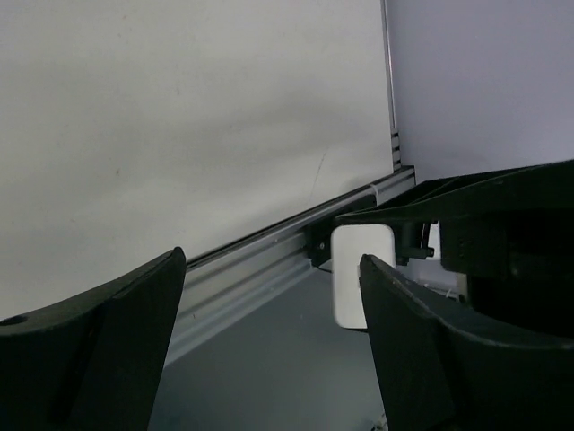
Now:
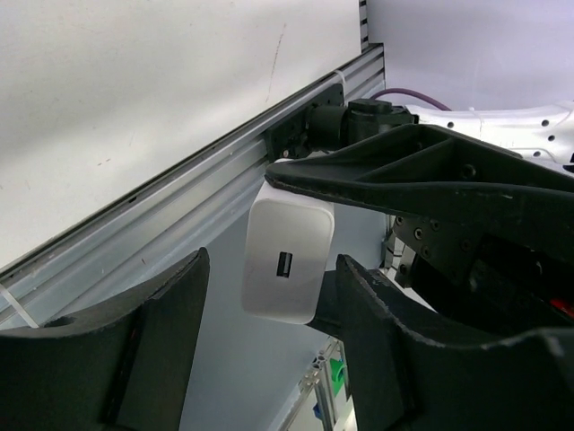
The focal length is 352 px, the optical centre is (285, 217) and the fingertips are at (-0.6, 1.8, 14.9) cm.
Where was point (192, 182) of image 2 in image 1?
[241, 259]
